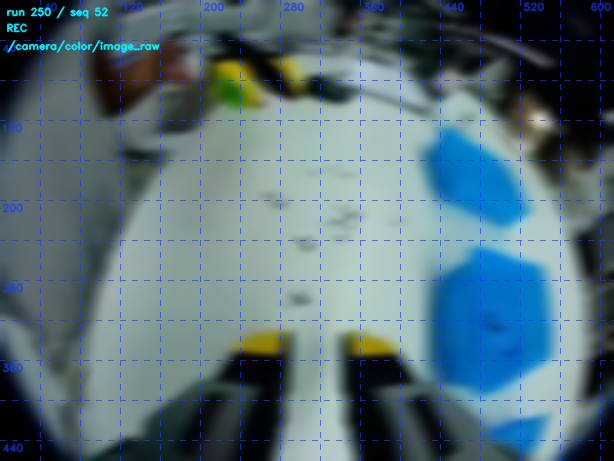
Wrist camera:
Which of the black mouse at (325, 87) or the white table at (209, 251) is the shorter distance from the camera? That would be the white table.
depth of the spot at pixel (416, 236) Around 0.197 m.
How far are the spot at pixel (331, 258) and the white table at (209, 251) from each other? My estimate is 0.102 m.
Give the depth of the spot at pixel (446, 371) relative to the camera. 0.117 m, roughly.
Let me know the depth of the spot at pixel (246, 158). 0.223 m or so.
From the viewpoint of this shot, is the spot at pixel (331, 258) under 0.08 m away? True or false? false
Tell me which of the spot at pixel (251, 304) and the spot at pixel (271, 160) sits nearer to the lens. Closer: the spot at pixel (251, 304)
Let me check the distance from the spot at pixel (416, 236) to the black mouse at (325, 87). That's roughly 0.287 m.
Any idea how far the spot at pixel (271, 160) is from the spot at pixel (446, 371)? Just about 0.270 m.
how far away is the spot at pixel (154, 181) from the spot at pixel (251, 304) roughly 0.179 m
